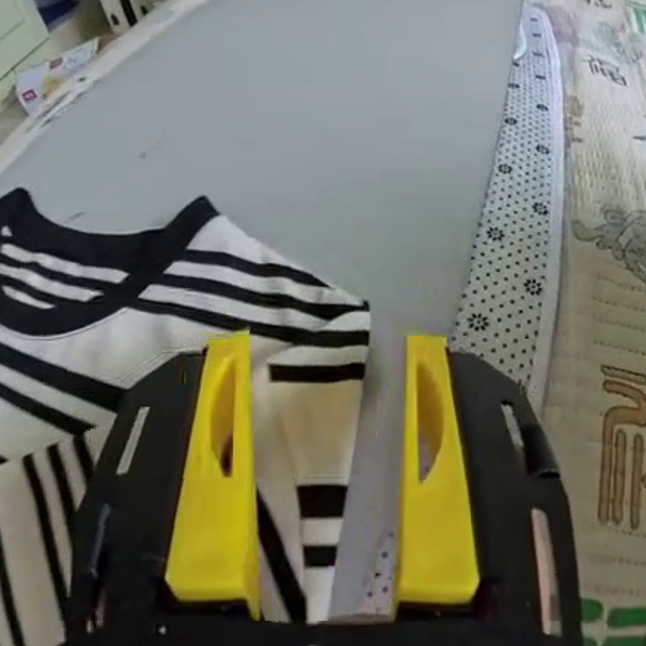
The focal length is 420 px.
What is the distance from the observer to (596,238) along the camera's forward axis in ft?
0.87

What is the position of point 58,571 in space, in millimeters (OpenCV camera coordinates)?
(-153, 140, 187)

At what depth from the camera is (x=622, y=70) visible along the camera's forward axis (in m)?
0.40

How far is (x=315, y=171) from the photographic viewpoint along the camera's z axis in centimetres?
32.0

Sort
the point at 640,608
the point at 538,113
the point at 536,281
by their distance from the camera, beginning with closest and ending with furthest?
the point at 640,608, the point at 536,281, the point at 538,113

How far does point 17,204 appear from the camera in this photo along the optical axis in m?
0.36

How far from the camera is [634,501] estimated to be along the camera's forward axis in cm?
18.0

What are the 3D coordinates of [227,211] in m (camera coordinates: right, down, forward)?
(-0.072, -0.084, 0.308)

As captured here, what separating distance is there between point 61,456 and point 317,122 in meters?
0.33

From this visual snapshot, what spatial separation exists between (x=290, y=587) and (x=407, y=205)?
252 mm

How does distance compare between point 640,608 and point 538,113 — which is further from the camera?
point 538,113

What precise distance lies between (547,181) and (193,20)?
23.72 inches

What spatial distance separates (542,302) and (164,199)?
0.29 m

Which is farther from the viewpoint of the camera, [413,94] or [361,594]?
[413,94]

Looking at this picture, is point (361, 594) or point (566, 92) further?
point (566, 92)

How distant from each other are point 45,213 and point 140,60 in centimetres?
31.3

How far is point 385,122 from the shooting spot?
0.35 m

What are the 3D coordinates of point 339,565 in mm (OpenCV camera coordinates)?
(8, 117, 183)

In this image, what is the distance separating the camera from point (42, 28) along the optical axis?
1.71 metres

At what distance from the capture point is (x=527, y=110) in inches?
13.62

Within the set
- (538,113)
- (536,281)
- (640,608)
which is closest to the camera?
(640,608)

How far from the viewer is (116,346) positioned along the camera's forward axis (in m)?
0.26
